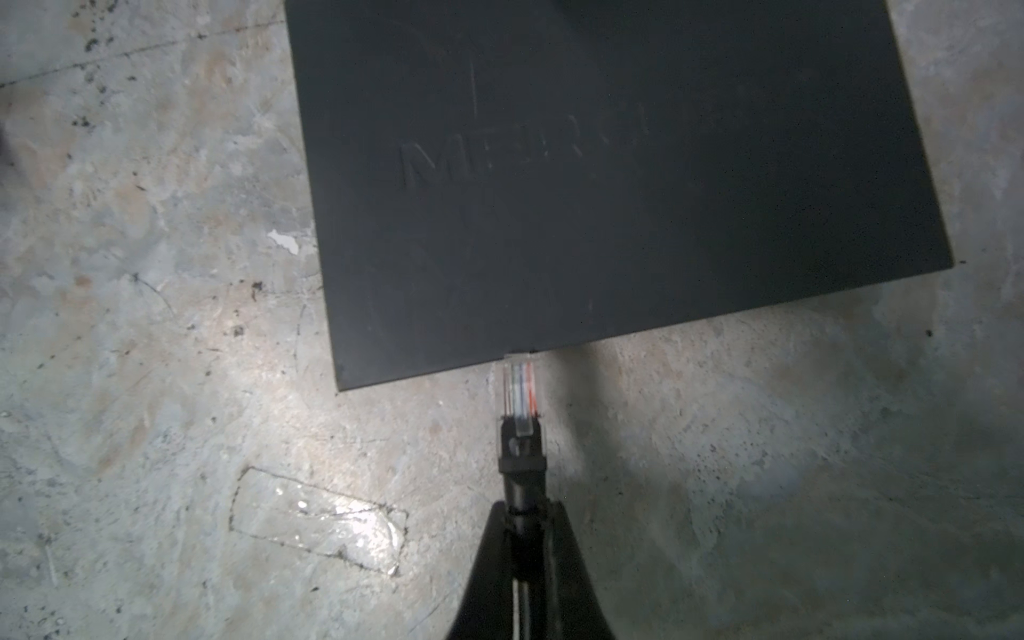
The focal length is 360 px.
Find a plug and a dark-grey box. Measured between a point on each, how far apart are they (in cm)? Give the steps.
Plug: at (520, 399), depth ≈ 8.7 cm
Dark-grey box: at (582, 193), depth ≈ 9.2 cm
Gap in the image plane ≈ 5.1 cm
Depth gap = 9.2 − 8.7 = 0.5 cm
Total distance = √(gap in the image plane² + depth gap²) = √(5.1² + 0.5²) = 5.1 cm
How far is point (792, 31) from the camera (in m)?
0.095
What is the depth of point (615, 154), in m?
0.093
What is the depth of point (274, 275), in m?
0.117
